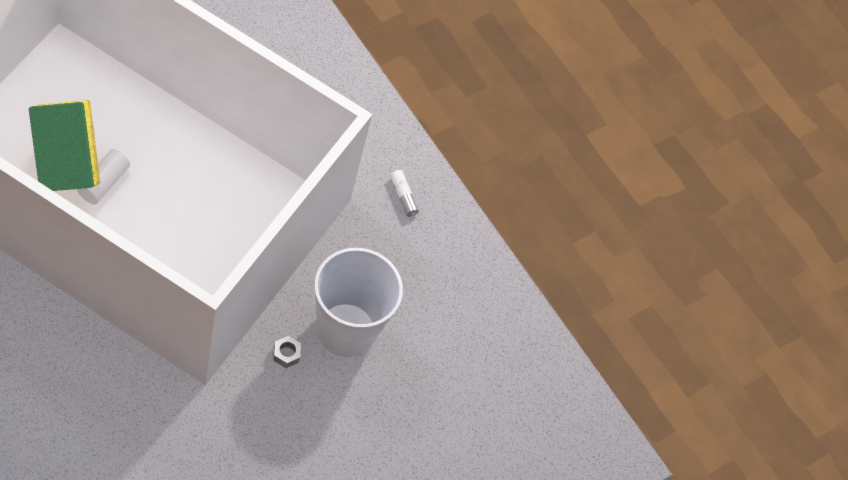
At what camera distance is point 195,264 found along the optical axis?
1.751 m

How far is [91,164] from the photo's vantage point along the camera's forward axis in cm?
171.7

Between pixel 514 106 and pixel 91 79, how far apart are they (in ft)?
4.225

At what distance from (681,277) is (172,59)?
1341 mm

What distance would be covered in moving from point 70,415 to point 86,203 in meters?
0.231

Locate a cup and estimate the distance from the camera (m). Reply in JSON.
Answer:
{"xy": [355, 299], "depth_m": 1.747}

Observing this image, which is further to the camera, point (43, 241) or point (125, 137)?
point (125, 137)

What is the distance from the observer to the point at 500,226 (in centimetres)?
289.6

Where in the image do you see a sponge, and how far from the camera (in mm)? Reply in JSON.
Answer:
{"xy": [64, 145], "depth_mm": 1712}

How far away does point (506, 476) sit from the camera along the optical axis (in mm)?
1700

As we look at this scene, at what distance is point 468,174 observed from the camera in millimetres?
2934

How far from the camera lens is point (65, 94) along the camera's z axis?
1819mm

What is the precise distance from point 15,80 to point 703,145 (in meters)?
1.529

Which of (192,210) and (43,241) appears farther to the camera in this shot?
(192,210)

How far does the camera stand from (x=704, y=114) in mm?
3072

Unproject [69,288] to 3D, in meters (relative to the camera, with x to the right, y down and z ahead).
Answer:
(-0.348, 0.048, 1.702)

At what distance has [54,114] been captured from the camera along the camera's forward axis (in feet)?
5.604

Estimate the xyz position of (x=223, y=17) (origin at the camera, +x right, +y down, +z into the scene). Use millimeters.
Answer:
(-220, -244, 1901)

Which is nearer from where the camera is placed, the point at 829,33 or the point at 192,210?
the point at 192,210
